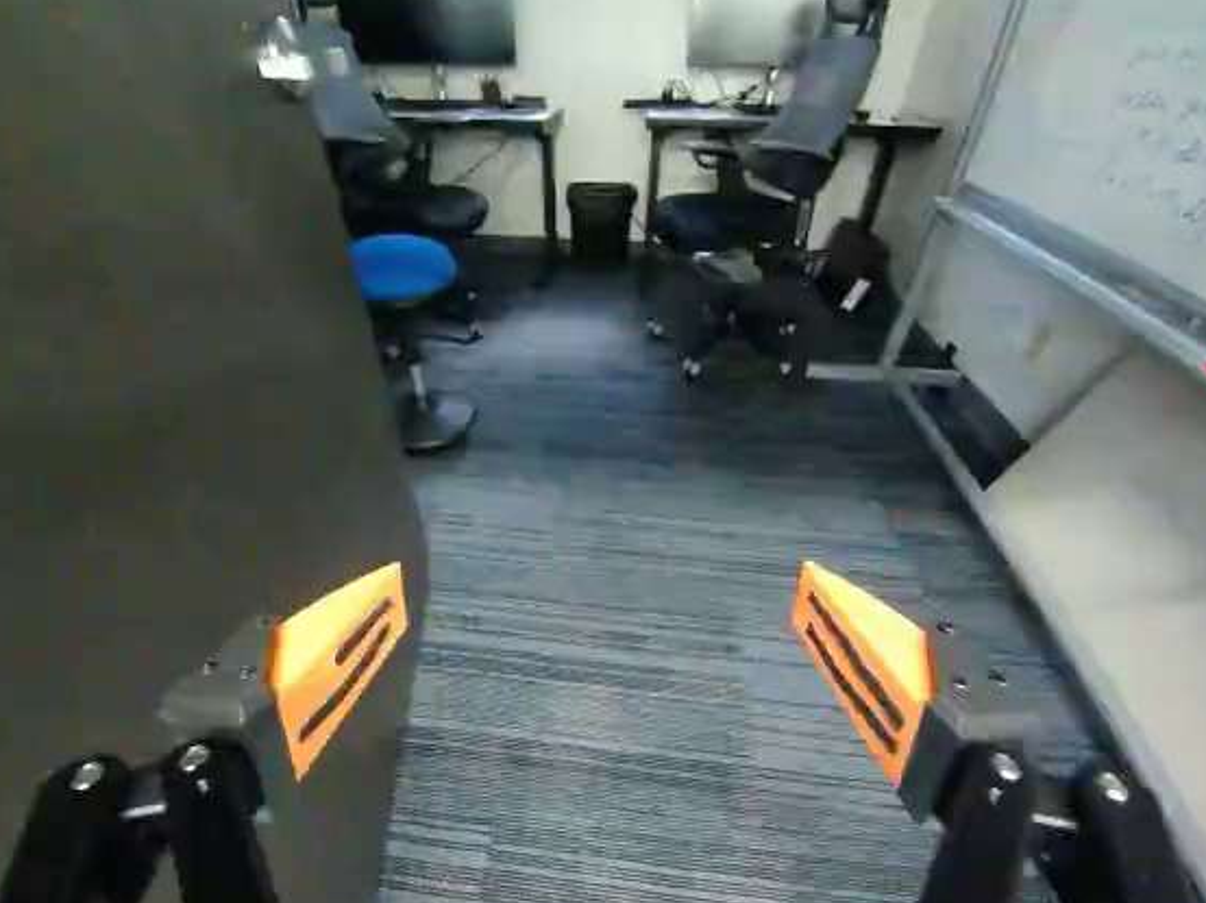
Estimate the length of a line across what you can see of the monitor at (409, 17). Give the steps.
True size ≈ 78.6 cm
Edges: (340, 17), (512, 17)
Size in pixels = 512 - 340 = 172 px
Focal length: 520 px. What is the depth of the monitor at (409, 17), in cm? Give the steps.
Depth = focal length × true size / size in pixels = 520 × 78.6 / 172 = 237.6 cm
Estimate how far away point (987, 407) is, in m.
1.714
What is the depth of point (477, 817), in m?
0.857
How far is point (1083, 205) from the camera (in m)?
1.025
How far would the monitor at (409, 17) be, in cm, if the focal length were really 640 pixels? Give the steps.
Depth = focal length × true size / size in pixels = 640 × 78.6 / 172 = 292.5 cm
